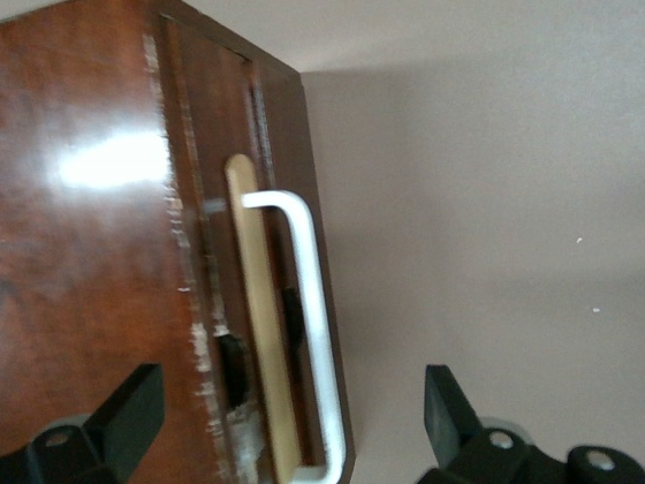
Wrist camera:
How big is the gap between the gripper tips and the white handle? Tell me briefly.
Something like 8.0 cm.

